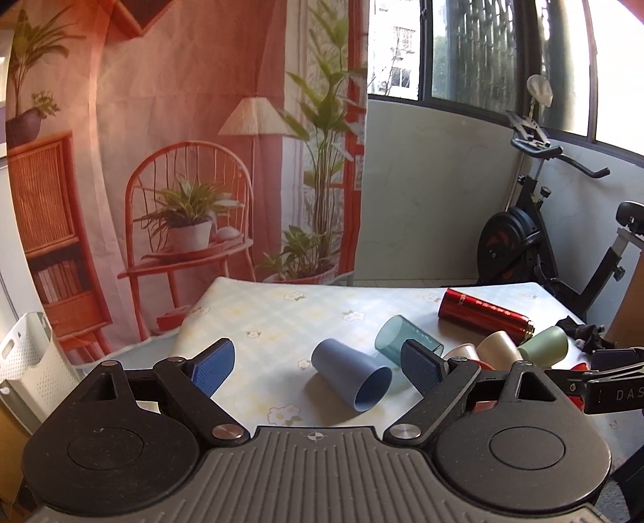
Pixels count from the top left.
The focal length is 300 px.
If I drew a straight line from the red flask near (484, 315) to the light blue cup near (349, 375), how long would it be?
A. 0.29 meters
B. 0.55 meters
C. 0.15 meters
A. 0.29 meters
How far back from the lens is the green cup near (543, 342)?
A. 0.82 meters
B. 0.39 meters
B. 0.39 meters
how far away is the beige cup near (496, 347) from the camera in this shot
A. 0.25 meters
B. 0.38 meters
B. 0.38 meters
What distance is the surface at (441, 93) from the camera at?
A. 1.83 meters
B. 1.27 meters
C. 2.64 meters
B. 1.27 meters
closest to cam between the floral tablecloth near (257, 317) and the exercise bike near (535, 237)?
A. the exercise bike
B. the floral tablecloth
B. the floral tablecloth
What depth does the camera see the surface at (501, 128) at?
A. 0.14 meters
B. 1.22 meters
C. 0.60 meters
D. 0.29 meters
B. 1.22 meters
Identify the one closer to the camera: the surface at (386, 173) or the light blue cup near (349, 375).
A. the surface at (386, 173)
B. the light blue cup near (349, 375)
B. the light blue cup near (349, 375)
